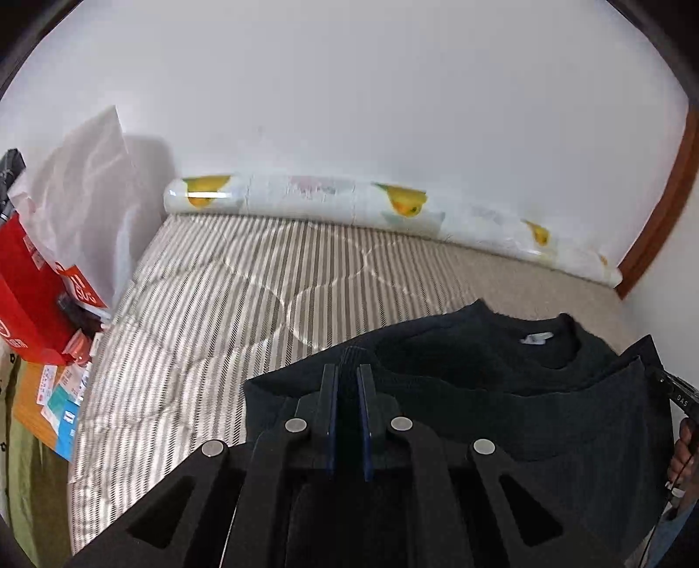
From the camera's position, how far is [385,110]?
249 millimetres

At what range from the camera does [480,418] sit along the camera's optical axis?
0.15 metres

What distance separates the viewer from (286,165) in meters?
0.30

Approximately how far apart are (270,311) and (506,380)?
208mm

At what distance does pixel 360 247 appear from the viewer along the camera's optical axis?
11.41 inches

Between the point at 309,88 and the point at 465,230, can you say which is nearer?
the point at 309,88

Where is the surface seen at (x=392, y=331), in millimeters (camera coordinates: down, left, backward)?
(22, -35, -197)

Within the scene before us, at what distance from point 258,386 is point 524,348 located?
0.24 meters

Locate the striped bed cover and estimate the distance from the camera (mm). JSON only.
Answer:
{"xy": [210, 306], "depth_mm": 210}

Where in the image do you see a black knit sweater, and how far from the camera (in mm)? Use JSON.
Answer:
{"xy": [481, 376], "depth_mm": 190}

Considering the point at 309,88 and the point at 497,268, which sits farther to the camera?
the point at 497,268

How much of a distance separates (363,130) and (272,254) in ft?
0.59

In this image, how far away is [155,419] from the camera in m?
0.14

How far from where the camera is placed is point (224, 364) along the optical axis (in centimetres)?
18.2

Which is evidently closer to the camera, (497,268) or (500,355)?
(500,355)

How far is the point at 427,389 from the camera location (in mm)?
160

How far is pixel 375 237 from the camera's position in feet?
1.00

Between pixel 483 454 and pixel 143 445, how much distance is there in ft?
0.66

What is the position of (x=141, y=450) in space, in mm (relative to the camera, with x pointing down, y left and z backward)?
(103, 143, -126)

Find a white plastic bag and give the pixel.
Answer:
(88,188)
